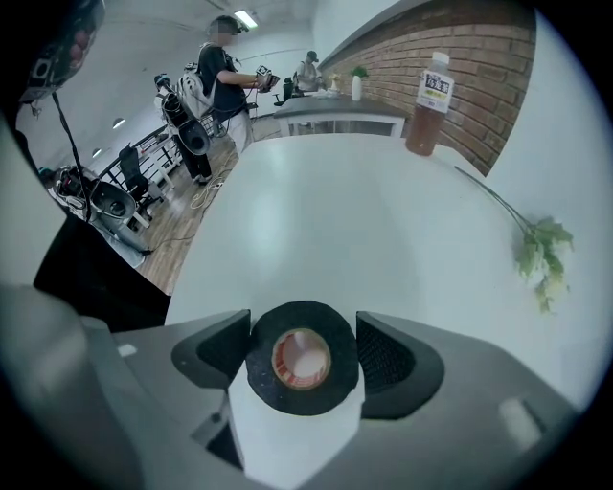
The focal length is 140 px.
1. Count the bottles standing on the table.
One bottle.
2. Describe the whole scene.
A gripper holds a roll of black tape over a white table, with a bottle of brown drink and an artificial-looking flower stem toward the right side. Behind it is a room with a wooden floor, a brick-patterned wall, and another table with a vase of greenery. A person wearing a cap and a backpack stands on the left, and other people or equipment are visible farther back.
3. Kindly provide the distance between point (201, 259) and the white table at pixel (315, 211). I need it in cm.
about 16.1 cm
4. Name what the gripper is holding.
A roll of black tape.
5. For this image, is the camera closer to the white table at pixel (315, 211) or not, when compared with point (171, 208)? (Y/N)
Y
